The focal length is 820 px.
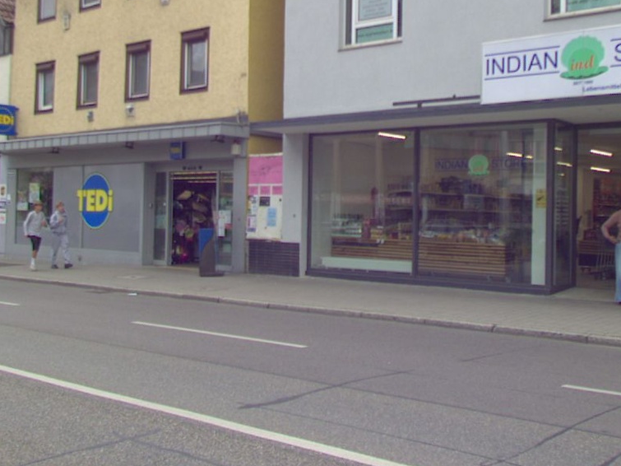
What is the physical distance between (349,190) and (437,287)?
162 inches

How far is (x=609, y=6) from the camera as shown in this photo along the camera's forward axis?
1330 cm

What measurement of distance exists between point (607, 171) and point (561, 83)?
18635 mm

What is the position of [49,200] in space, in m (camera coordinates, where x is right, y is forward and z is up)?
(-7.76, 24.29, 0.94)

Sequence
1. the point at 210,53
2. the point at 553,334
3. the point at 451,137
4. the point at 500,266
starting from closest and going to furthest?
1. the point at 553,334
2. the point at 500,266
3. the point at 451,137
4. the point at 210,53

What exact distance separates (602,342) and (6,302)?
9.17 meters

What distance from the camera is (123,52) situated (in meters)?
21.6

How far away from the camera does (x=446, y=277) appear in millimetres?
16530

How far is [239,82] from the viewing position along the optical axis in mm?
18736

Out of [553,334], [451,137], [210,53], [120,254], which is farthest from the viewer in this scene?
[120,254]

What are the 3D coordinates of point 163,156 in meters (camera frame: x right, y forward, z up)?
(-3.66, 20.37, 1.84)

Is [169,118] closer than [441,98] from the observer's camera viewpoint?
No

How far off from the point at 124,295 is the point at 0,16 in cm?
1430

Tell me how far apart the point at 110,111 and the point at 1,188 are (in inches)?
232

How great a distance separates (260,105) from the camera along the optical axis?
1886 centimetres

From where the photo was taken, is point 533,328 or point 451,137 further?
point 451,137

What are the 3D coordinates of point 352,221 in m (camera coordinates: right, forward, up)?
(0.91, 17.68, 0.26)

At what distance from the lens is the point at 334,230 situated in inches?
710

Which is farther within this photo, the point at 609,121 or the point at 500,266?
the point at 500,266

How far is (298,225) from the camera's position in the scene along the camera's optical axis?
17551 mm

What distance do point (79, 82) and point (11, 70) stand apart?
376 cm

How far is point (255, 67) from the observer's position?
18.7 m

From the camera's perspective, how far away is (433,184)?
68.2ft
